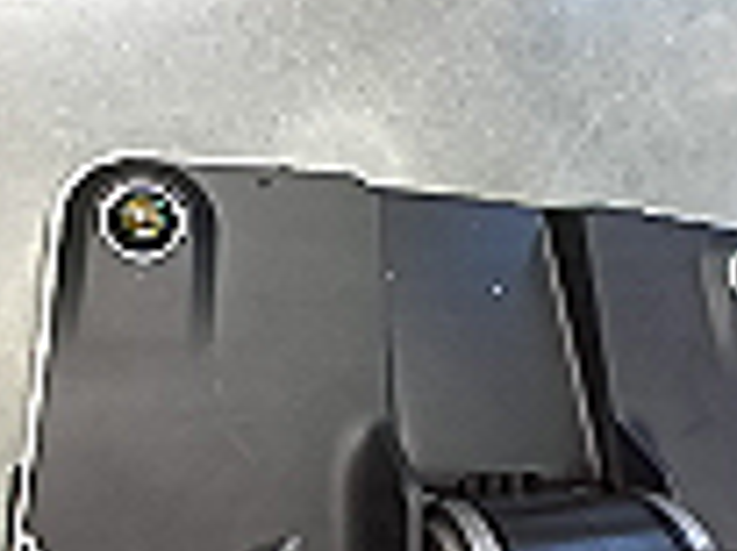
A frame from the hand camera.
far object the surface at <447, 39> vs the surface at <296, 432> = surface at <447, 39>
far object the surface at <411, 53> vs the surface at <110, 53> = surface at <411, 53>
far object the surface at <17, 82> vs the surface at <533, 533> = surface at <17, 82>
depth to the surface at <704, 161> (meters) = 1.030
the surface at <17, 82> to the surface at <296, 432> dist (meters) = 0.545
